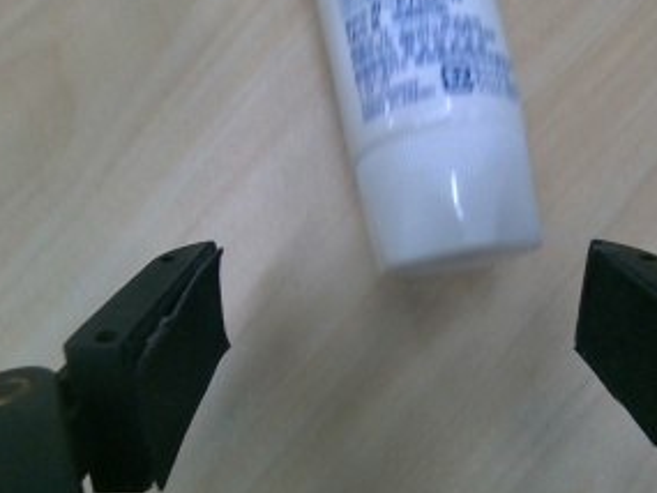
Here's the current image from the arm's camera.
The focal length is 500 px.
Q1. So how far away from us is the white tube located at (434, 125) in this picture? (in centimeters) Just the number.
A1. 9.7

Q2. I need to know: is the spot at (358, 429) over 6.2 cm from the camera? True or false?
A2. true

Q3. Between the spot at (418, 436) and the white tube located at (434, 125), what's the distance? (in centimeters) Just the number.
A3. 8.3

